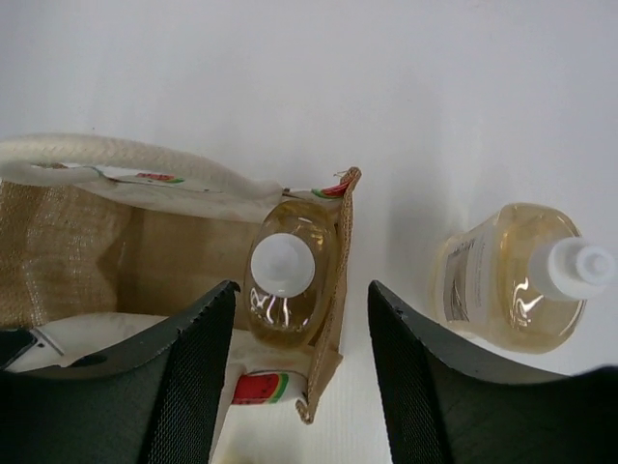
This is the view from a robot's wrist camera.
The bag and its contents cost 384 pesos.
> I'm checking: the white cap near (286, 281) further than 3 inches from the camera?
yes
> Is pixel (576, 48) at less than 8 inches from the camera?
no
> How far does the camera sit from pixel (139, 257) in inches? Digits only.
14.2
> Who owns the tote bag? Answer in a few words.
Can't tell from the photo.
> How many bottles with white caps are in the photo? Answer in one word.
Two
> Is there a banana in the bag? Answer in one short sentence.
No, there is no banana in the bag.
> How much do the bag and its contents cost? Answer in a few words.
384 pesos
